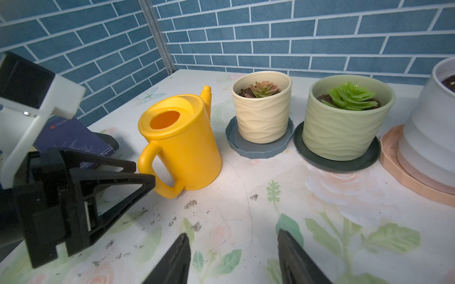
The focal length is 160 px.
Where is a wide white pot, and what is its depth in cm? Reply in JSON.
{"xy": [263, 113], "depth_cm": 26.9}
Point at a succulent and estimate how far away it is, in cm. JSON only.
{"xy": [349, 96], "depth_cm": 23.1}
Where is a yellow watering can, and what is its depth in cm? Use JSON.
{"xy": [174, 127], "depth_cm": 19.8}
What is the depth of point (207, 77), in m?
0.64
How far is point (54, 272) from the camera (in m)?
0.23
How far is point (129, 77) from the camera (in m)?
0.66
